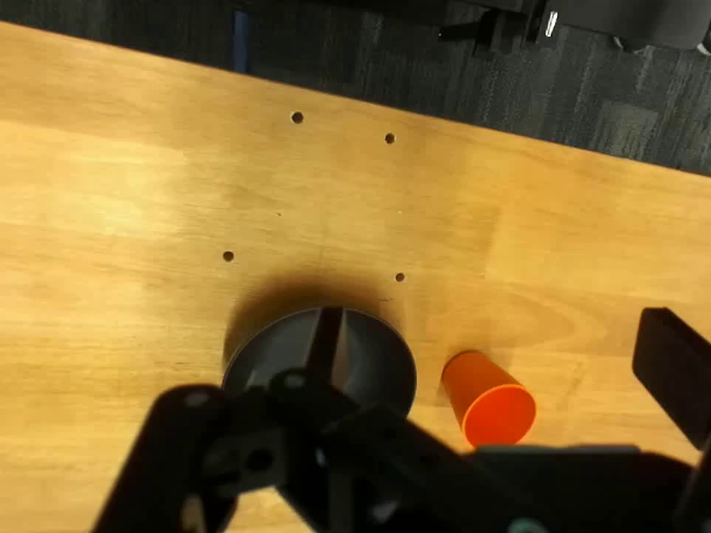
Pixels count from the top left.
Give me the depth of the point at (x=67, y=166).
0.434 m

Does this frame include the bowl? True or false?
true

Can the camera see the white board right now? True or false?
false

